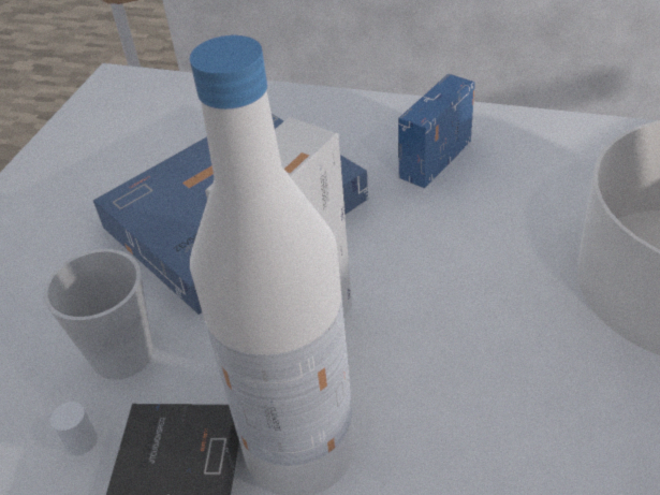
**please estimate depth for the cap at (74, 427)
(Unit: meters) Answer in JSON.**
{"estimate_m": 0.509}

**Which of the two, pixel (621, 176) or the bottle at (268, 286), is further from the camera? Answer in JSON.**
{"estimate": "pixel (621, 176)"}

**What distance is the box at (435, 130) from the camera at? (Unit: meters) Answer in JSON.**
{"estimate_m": 0.673}

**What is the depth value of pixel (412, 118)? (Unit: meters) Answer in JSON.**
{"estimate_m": 0.667}

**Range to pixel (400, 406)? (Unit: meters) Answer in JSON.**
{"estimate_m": 0.539}

